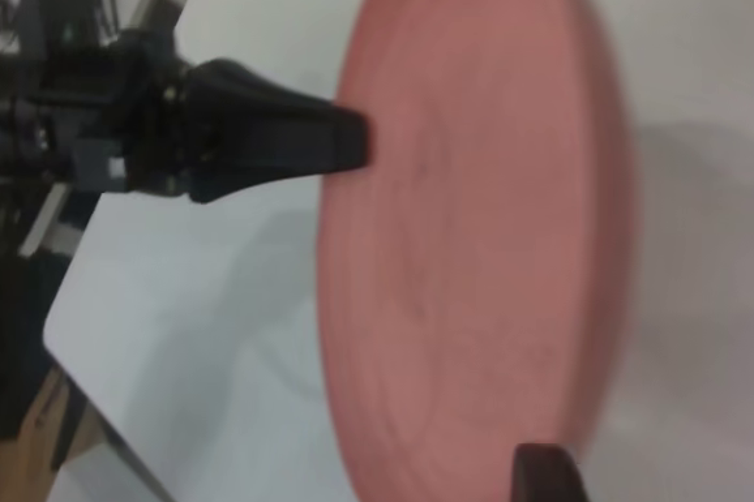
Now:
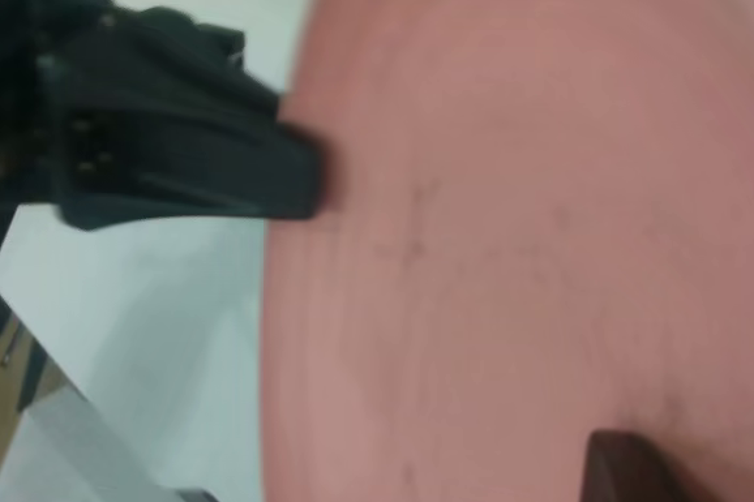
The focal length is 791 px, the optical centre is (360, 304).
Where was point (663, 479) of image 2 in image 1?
on the gripper
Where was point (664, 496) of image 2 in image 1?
on the gripper
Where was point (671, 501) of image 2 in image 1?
on the gripper
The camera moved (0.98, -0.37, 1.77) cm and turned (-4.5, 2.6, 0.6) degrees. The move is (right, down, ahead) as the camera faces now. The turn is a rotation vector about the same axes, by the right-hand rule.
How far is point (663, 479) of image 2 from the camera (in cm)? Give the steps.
In image 1: it moves with the camera, so can't triangulate
Estimated depth ~ 11.0 cm
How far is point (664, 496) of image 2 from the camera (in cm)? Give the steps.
In image 1: it moves with the camera, so can't triangulate
Estimated depth ~ 10.6 cm
